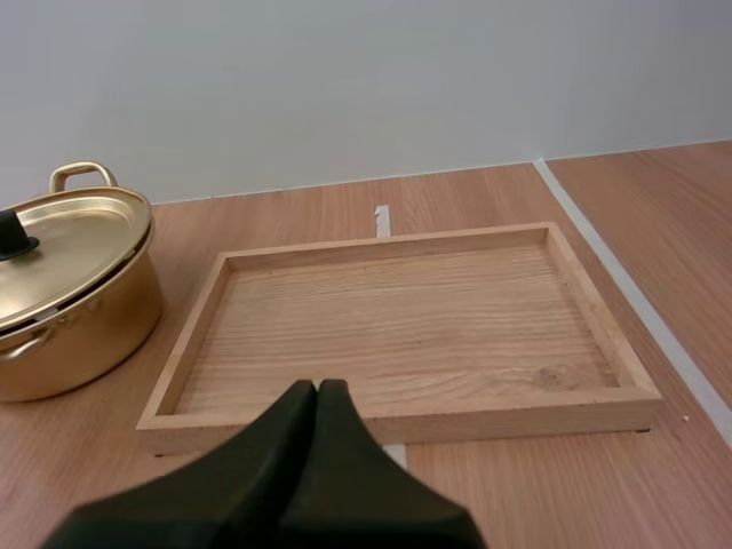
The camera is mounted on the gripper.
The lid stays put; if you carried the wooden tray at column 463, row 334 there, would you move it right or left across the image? left
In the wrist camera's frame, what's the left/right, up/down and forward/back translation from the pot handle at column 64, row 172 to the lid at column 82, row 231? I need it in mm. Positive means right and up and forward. [48, -54, -51]
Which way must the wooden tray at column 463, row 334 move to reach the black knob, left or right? left
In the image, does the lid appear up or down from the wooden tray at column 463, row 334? up
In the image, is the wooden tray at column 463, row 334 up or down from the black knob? down
